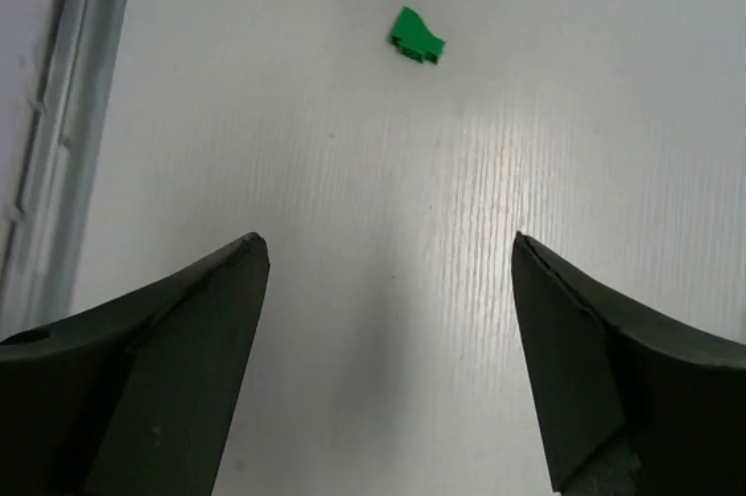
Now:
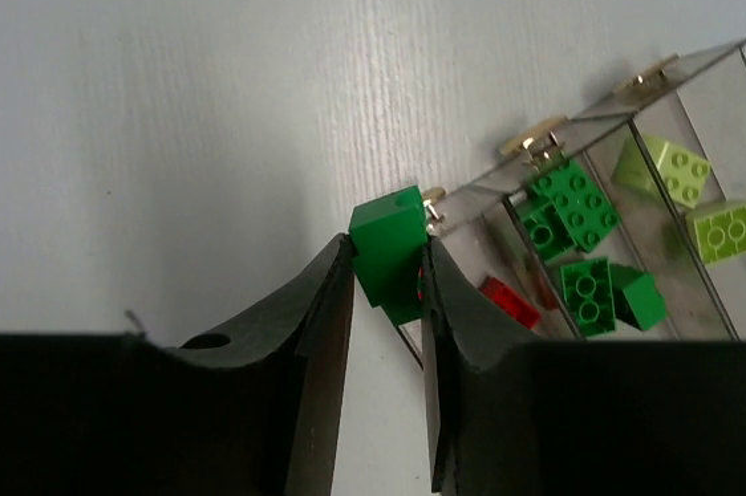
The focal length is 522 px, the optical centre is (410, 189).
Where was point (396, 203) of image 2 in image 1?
moved
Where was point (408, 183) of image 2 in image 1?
hidden
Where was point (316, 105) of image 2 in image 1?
[595, 239]
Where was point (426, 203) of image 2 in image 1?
hidden
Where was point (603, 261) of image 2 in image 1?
out of view
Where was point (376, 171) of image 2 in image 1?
hidden
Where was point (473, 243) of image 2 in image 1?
hidden
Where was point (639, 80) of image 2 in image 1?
out of view
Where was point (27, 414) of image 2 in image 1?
on the gripper
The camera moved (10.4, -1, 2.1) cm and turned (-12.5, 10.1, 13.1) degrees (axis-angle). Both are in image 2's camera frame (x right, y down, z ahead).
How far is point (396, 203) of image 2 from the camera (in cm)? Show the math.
Same point in image 1: it moved, so can't triangulate
Estimated depth ≈ 13.7 cm
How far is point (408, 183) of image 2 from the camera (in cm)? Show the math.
Same point in image 1: hidden, so can't triangulate
Estimated depth ≈ 30.9 cm
